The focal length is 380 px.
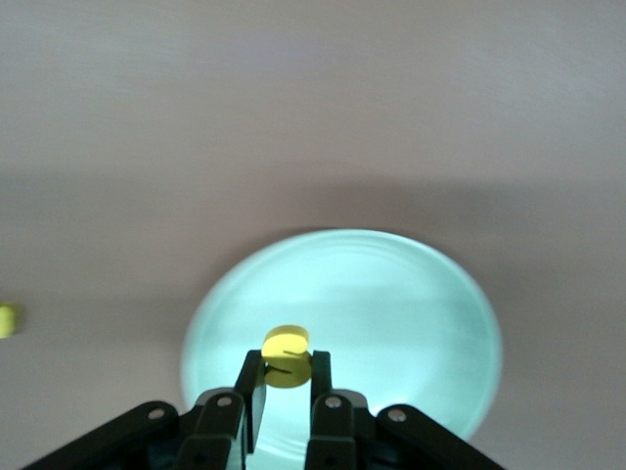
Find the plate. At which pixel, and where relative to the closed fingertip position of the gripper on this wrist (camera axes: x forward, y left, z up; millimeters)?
(411, 304), offset (85, -74, 15)

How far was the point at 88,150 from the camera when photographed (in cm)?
21.7

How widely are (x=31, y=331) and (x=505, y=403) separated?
0.338 m

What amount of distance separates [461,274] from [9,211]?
274mm

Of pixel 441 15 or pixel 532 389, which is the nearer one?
pixel 441 15

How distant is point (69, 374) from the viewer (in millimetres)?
257

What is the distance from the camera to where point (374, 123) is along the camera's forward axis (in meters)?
0.221

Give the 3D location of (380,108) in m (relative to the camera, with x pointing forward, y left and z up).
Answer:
(0.219, -0.038, 0.074)

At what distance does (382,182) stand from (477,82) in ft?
0.257

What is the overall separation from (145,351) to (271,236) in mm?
119

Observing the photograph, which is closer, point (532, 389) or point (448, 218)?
point (448, 218)

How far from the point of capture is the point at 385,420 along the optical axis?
0.108 meters

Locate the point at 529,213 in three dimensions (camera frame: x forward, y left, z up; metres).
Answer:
(0.242, -0.138, 0.015)

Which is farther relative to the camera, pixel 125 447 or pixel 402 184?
pixel 402 184

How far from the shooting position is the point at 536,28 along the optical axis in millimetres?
211

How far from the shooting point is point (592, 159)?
0.234 meters

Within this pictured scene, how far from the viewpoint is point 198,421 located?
0.372 ft

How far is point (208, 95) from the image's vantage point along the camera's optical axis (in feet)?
0.695
